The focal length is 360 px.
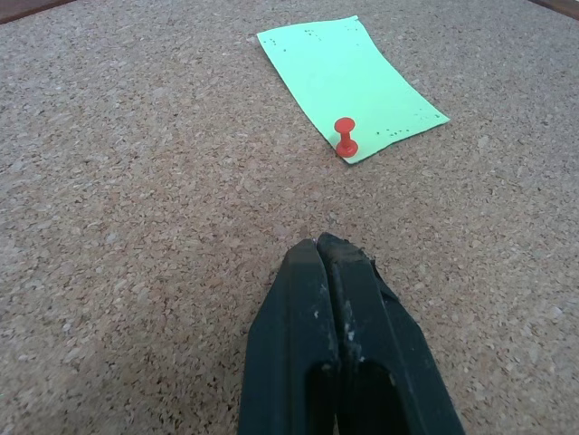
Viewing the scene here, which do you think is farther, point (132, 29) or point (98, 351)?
point (132, 29)

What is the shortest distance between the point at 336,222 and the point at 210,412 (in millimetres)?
63

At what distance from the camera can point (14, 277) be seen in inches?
3.69

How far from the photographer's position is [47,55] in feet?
0.47

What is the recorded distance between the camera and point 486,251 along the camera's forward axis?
0.366 feet

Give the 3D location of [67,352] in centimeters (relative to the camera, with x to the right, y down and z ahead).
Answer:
(-5.4, 3.2, 8.5)

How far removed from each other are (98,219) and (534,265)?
13.4 centimetres

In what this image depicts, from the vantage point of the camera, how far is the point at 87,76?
14.0cm

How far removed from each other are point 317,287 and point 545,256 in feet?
0.28

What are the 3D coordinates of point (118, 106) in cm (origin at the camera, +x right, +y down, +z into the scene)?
(-6.4, -4.2, 13.2)

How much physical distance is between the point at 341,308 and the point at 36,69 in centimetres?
15.3

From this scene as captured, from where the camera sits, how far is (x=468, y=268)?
4.23 inches

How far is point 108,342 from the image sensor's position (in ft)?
0.29

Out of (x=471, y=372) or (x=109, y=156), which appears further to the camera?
(x=109, y=156)

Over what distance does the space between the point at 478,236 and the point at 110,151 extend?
0.12m

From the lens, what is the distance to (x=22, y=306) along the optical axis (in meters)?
0.09

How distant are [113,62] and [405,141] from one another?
4.82 inches

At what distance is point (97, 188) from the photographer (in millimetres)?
111

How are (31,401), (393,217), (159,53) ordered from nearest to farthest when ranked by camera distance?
(31,401) → (393,217) → (159,53)

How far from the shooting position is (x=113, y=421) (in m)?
0.08

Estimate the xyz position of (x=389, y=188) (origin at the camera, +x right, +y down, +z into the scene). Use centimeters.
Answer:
(3.4, -1.1, 12.2)

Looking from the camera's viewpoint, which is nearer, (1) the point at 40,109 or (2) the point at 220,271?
(2) the point at 220,271

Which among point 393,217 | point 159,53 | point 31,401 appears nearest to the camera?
point 31,401
